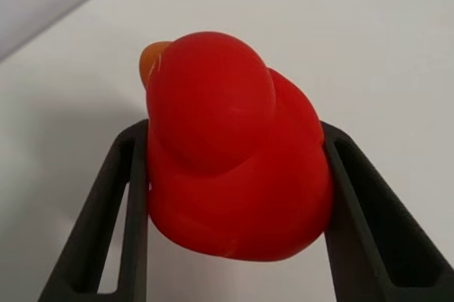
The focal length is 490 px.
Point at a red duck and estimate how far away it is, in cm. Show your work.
Pixel: (236, 169)
Opposite edges: (233, 37), (242, 260)
Apparent size = √((242 - 233)² + (260 - 37)²) = 223 px
Actual size ≈ 4.5 cm
Distance from the camera = focal length × actual size / apparent size = 490 × 4.5 / 223 = 9.9 cm
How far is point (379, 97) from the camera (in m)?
0.192
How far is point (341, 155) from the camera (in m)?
0.110
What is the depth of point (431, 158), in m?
0.180
